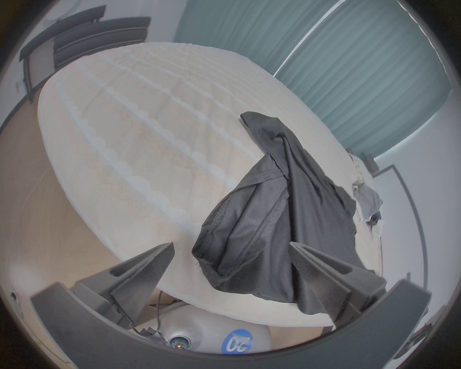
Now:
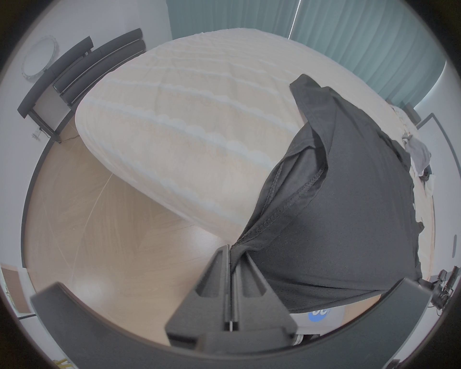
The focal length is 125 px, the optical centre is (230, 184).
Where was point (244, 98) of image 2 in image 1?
[163, 118]
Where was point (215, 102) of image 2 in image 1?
[133, 118]
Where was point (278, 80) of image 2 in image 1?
[219, 107]
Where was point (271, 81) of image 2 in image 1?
[210, 107]
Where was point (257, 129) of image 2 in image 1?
[154, 154]
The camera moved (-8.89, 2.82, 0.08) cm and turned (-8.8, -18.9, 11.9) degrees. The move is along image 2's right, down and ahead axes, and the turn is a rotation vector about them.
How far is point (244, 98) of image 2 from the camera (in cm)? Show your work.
Same point in image 1: (163, 118)
Lens distortion: too large to triangulate
Depth by eye: about 17.5 cm
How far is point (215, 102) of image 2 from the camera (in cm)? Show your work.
Same point in image 1: (133, 118)
Lens distortion: too large to triangulate
Depth by eye: about 16.6 cm
